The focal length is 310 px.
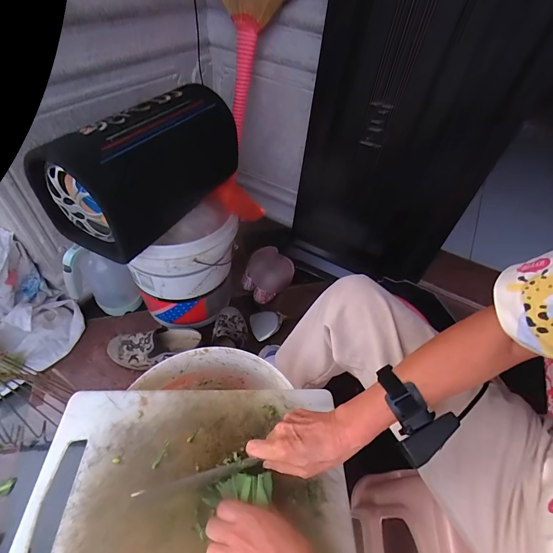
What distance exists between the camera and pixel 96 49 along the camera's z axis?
0.66 metres

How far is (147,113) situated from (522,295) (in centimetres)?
65.8

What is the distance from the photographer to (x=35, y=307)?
32.02 inches

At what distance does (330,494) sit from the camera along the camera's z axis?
1.355 feet

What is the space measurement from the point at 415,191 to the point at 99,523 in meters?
1.09

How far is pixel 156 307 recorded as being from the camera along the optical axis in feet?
2.79

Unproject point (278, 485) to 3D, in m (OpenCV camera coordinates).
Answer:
(0.003, 0.274, 0.403)

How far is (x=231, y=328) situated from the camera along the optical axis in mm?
885

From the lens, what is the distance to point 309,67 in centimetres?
81.4

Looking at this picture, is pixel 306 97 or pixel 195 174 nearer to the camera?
pixel 195 174

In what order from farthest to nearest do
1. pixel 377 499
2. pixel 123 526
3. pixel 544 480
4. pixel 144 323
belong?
pixel 144 323 > pixel 377 499 > pixel 123 526 > pixel 544 480

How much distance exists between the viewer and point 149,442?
43.6 centimetres

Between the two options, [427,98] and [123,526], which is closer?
[123,526]

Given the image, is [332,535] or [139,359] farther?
[139,359]

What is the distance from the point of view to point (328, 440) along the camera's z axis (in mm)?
344

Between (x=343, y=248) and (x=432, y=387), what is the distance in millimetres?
785

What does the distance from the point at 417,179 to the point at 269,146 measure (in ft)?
1.63

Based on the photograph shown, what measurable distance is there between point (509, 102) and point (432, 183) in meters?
0.27

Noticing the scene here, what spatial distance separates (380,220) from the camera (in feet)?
3.50

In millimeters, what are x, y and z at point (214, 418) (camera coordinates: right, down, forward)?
(-93, 212, 461)

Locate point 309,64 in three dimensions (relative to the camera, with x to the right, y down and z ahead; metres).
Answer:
(0.086, -0.556, 0.807)

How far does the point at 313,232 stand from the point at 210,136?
490 mm

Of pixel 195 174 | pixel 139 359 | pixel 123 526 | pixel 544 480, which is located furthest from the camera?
pixel 139 359
